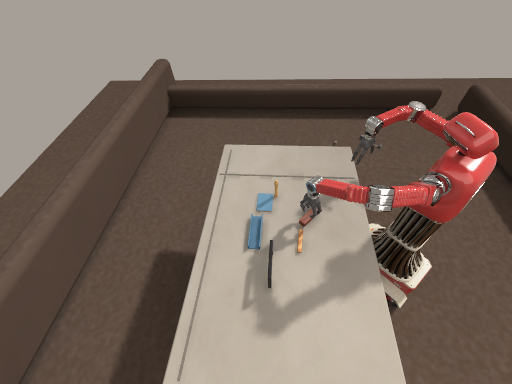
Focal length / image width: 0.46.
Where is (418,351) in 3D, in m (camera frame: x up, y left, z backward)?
(-1.111, -1.132, -1.701)

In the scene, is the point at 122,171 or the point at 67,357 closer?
the point at 67,357

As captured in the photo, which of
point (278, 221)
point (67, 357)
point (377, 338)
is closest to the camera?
point (377, 338)

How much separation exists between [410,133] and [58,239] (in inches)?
154.87

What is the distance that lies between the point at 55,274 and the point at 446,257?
10.528 ft

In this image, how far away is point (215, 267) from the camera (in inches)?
52.27

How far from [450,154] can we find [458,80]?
397.3 centimetres

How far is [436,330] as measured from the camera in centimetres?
177.5

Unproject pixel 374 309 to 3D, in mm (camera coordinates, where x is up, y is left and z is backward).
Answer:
(-557, -562, -1157)

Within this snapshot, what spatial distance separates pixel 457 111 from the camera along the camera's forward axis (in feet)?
11.216

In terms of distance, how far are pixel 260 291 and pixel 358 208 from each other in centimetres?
78.9

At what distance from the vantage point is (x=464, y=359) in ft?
5.446

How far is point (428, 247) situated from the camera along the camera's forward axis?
7.145 feet

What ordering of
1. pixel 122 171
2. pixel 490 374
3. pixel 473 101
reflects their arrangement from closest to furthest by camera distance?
pixel 490 374, pixel 122 171, pixel 473 101

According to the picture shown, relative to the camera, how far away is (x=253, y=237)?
142.3 cm

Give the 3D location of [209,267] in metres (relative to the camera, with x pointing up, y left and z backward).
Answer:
(-0.411, 0.253, -1.329)

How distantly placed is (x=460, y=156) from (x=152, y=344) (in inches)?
88.98

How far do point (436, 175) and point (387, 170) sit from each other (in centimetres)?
178.0

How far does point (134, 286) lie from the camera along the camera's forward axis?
209.0 cm

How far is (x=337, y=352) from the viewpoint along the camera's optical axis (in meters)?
1.058

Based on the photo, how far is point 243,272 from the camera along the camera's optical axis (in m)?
1.302

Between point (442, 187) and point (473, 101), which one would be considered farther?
point (473, 101)

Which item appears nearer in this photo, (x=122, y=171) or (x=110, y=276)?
(x=110, y=276)
